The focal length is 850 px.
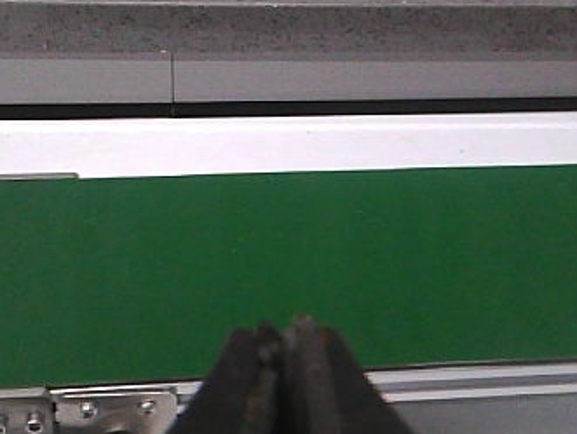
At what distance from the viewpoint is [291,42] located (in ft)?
2.054

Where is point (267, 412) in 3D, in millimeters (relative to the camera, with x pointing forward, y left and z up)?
(97, 2, -22)

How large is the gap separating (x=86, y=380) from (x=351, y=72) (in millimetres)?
375

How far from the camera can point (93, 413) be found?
1.195ft

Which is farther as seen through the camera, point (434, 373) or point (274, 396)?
point (434, 373)

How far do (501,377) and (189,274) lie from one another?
15.4 centimetres

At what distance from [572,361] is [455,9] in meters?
0.319

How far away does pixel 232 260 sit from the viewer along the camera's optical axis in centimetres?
42.9

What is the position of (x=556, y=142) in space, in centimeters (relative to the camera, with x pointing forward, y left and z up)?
(66.2, -20.7, 5.8)

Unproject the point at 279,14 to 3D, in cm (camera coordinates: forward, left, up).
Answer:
(61.1, 0.6, 14.6)

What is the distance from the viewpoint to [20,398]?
354 millimetres

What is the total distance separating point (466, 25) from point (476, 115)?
8.4 cm

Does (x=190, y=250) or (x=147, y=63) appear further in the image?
(x=147, y=63)

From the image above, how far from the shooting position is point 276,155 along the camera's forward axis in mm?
626

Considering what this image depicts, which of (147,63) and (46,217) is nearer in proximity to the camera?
(46,217)

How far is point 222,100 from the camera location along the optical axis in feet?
2.186

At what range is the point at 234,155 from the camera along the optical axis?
2.045ft

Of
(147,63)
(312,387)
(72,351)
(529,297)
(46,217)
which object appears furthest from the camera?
(147,63)

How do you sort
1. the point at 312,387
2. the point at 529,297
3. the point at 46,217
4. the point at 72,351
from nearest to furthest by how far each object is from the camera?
1. the point at 312,387
2. the point at 72,351
3. the point at 529,297
4. the point at 46,217

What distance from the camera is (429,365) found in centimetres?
38.2

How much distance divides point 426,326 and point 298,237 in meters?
0.085

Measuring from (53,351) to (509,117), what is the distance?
441 millimetres

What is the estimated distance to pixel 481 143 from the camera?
654 millimetres
